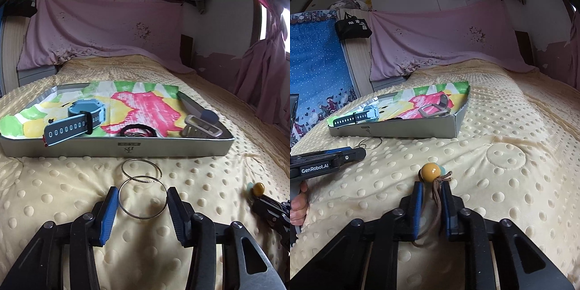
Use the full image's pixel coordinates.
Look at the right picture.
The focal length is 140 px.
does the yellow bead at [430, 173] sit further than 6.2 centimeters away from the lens Yes.
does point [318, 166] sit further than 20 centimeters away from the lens No.
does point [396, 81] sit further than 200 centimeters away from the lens No.
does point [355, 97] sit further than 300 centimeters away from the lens No.
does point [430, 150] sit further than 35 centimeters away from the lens No.
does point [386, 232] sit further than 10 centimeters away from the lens No.
